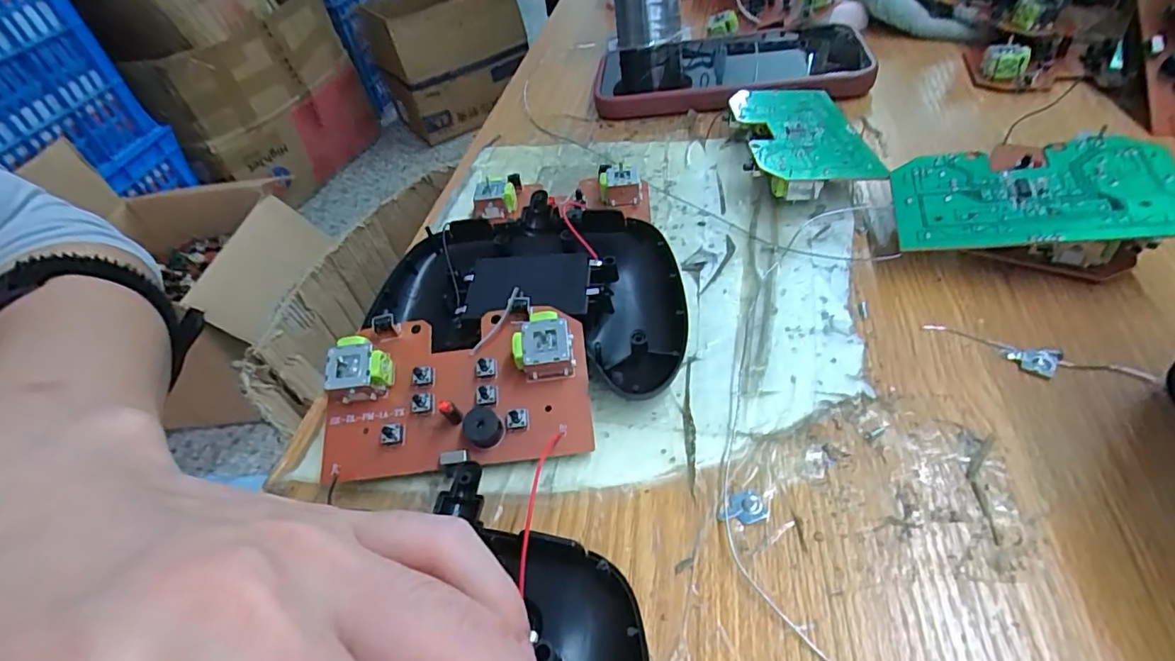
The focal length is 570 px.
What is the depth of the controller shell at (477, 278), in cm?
23.4
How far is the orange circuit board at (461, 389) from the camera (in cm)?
19.7
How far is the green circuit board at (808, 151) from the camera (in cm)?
28.6
